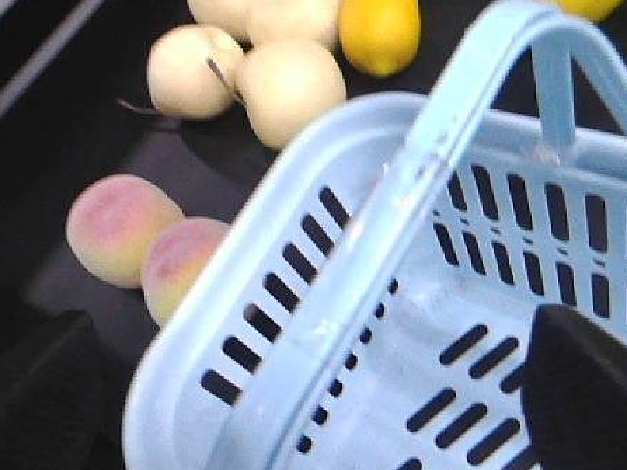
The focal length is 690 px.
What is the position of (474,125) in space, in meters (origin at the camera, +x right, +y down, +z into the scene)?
(0.039, -0.027, 0.168)

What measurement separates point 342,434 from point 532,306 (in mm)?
125

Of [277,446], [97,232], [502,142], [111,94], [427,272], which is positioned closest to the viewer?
[277,446]

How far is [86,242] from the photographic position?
46.6 cm

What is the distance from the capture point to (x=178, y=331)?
0.286 m

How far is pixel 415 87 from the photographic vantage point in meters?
0.508

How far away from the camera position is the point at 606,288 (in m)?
0.340

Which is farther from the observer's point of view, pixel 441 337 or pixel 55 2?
pixel 55 2

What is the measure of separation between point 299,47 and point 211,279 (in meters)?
0.237

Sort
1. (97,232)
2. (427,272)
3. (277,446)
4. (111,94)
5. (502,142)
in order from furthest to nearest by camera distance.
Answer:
1. (111,94)
2. (97,232)
3. (427,272)
4. (502,142)
5. (277,446)

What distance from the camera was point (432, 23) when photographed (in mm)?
537

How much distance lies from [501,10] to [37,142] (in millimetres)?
507

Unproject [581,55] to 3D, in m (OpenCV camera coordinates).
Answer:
(0.079, -0.053, 0.202)

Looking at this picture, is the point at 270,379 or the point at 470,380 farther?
the point at 470,380

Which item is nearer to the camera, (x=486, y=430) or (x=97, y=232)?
(x=486, y=430)

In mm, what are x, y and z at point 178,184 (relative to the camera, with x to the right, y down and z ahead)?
(-106, -40, 547)

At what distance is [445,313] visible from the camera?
0.407 m

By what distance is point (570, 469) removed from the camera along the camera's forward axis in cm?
10.8

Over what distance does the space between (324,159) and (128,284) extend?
219 millimetres

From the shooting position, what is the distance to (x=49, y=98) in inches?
23.30

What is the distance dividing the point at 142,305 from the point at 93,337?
15.36 inches

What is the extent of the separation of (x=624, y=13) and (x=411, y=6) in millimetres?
145

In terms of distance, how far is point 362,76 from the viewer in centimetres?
53.0
